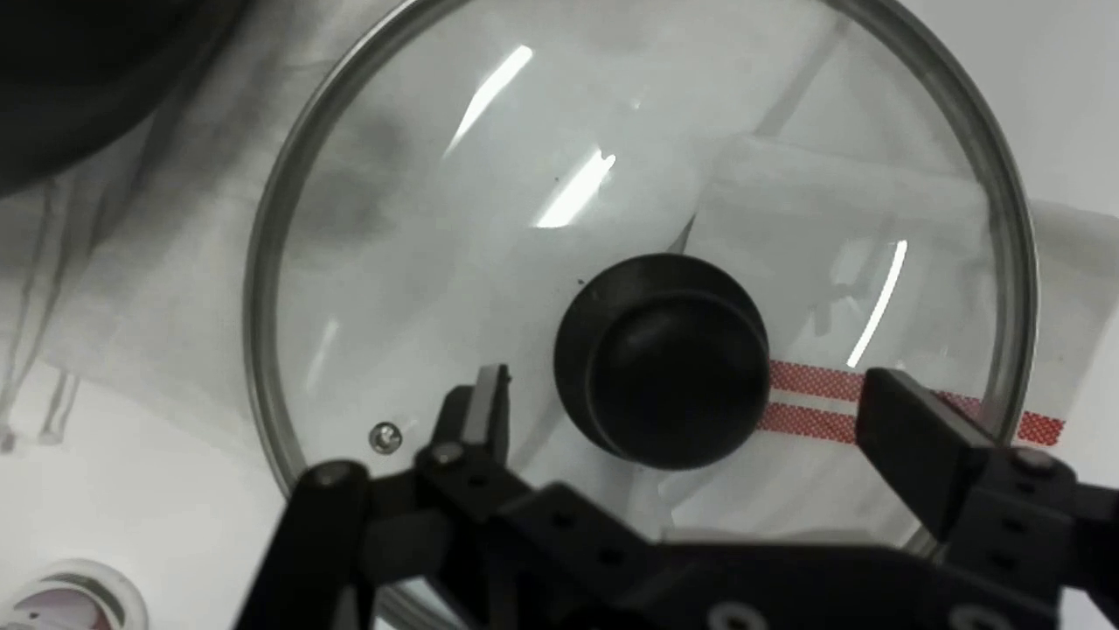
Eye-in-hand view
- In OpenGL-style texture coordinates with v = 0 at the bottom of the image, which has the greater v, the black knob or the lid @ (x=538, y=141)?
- the lid
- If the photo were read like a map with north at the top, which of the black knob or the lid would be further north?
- the lid
